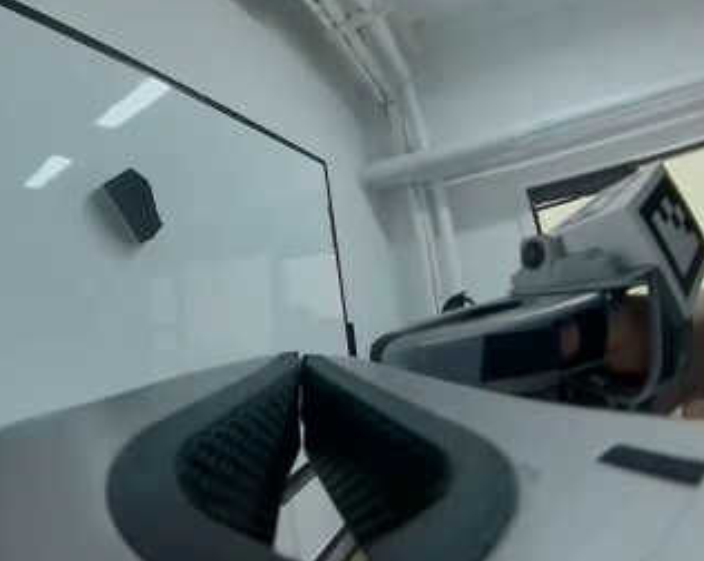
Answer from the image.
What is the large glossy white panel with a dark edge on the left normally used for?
Writing and drawing with markers

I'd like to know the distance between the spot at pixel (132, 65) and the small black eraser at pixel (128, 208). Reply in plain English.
Estimated: 0.29m.

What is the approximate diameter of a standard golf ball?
A standard golf ball is about 43 millimetres in diameter.

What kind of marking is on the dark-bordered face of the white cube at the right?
A blocky black-and-white square pattern

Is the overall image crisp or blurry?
Blurry

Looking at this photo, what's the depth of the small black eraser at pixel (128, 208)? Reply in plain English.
It's 0.43m away.

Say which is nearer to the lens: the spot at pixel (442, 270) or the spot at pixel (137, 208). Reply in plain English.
Pretty sure it's the spot at pixel (137, 208).

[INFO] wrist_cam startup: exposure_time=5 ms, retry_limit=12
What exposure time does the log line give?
The log line gives an exposure time of 5 ms.

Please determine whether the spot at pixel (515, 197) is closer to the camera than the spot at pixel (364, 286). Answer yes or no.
no

